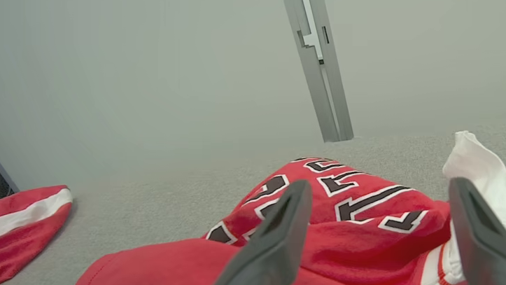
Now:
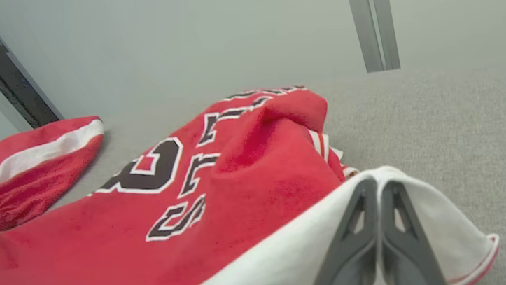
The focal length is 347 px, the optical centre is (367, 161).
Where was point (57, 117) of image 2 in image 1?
[7, 186]
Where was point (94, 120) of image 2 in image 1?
[63, 189]
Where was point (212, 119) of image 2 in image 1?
moved
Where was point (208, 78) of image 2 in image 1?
[172, 146]
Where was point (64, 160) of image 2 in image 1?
[35, 227]
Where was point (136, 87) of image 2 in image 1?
[96, 156]
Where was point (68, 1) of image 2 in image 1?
[37, 74]
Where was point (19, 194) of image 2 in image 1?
out of view
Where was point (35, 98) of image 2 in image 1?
out of view
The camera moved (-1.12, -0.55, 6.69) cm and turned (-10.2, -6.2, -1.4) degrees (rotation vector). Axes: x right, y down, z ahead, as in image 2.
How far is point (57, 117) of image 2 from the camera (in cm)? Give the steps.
Match in image 1: (7, 186)
Lens distortion: too large to triangulate
Depth ~ 101.3 cm
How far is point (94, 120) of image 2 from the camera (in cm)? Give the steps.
Match in image 1: (63, 189)
Lens distortion: too large to triangulate
Depth ~ 46.3 cm
